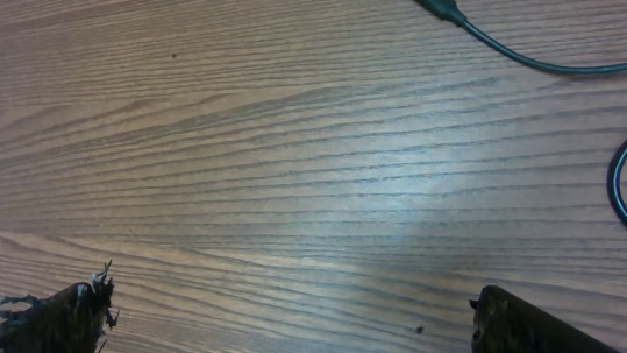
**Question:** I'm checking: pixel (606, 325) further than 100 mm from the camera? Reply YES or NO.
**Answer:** YES.

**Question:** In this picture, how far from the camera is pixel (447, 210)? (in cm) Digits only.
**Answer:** 23.9

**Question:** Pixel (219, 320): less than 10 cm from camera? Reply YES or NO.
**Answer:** NO.

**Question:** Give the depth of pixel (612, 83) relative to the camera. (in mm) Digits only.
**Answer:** 221

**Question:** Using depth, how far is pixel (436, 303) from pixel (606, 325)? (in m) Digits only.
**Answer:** 0.086

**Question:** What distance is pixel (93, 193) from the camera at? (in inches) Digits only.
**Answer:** 12.5

